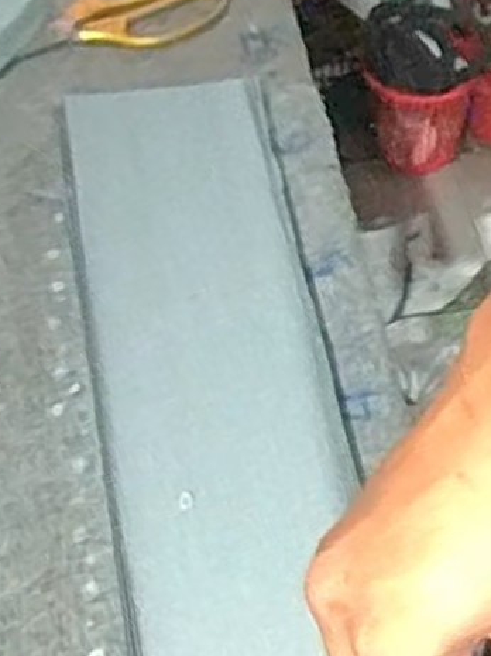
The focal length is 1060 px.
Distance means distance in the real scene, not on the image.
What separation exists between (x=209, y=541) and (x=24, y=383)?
0.484 ft

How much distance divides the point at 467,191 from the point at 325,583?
1677 mm

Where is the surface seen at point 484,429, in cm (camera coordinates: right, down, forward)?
(7.6, 3.2, 33.1)

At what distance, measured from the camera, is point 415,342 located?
171.8cm

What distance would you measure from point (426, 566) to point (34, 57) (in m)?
0.50

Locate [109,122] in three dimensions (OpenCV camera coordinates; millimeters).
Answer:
(-78, -117, 641)

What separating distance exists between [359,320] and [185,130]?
0.17 m

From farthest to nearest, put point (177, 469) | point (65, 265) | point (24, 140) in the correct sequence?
point (24, 140), point (65, 265), point (177, 469)

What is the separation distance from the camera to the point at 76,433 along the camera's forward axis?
515mm

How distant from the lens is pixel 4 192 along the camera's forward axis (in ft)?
2.08

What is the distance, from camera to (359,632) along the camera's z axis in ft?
1.06

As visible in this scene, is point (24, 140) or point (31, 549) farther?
point (24, 140)

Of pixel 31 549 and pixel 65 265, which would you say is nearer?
pixel 31 549

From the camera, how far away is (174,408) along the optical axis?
1.626ft

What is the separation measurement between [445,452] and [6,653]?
218mm

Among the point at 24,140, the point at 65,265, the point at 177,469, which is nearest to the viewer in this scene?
the point at 177,469

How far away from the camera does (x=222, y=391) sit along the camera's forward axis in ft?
1.65

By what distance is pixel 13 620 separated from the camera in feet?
1.48

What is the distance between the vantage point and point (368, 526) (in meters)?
0.34

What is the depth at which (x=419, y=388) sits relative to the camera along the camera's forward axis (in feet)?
5.40

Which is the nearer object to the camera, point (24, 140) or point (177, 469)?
point (177, 469)

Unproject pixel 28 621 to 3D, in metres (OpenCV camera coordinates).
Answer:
(-0.092, 0.125, 0.449)

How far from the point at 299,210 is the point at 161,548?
0.24 metres
